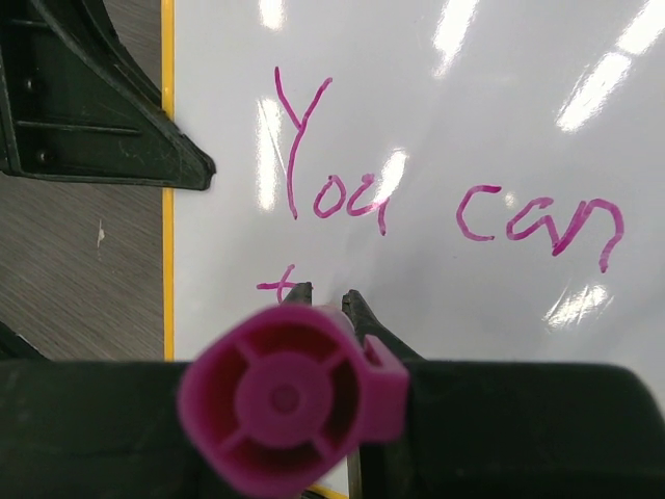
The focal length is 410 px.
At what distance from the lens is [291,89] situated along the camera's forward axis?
167 mm

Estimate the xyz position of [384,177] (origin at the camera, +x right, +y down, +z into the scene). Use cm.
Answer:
(2.1, -2.9, 16.6)

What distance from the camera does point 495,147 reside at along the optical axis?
15.0cm

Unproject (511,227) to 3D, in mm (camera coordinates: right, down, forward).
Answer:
(68, -8, 156)

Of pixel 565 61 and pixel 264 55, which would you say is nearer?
pixel 565 61

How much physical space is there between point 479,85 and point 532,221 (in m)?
0.054

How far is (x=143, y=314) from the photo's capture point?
1.002 ft

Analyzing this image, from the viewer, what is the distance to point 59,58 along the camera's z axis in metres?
0.166

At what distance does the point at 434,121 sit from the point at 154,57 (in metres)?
0.331

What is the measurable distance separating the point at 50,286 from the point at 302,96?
0.937 feet

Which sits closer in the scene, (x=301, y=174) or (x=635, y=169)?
(x=635, y=169)

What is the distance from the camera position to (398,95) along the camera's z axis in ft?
0.509

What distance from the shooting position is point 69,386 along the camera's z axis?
0.033 m

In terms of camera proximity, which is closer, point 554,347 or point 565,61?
point 565,61

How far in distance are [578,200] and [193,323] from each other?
19.2cm

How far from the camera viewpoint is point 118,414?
0.104 ft

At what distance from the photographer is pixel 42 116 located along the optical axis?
0.174 m

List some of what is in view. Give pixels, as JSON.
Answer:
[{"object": "pink marker", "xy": [286, 400]}]
